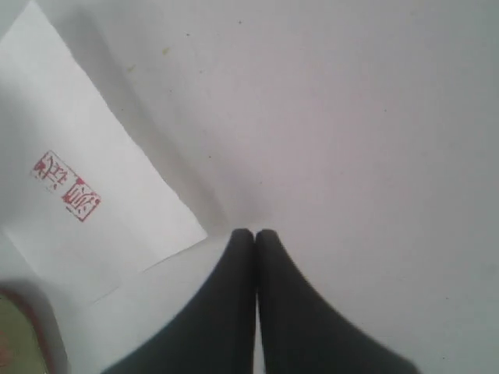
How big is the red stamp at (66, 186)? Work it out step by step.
Actual span ~ 4.1 cm
Opposite edges: (39, 160), (92, 211)
Span in pixels = sqrt((92 - 39)**2 + (211 - 160)**2) = 74 px
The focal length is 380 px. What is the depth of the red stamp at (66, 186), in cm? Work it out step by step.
Depth = focal length * actual span / span in pixels = 380 * 4.1 / 74 = 21.1 cm
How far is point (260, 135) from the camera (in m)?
0.211
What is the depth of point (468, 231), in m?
0.210
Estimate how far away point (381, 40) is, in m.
0.197
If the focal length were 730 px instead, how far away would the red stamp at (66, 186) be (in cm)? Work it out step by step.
Depth = focal length * actual span / span in pixels = 730 * 4.1 / 74 = 40.4 cm
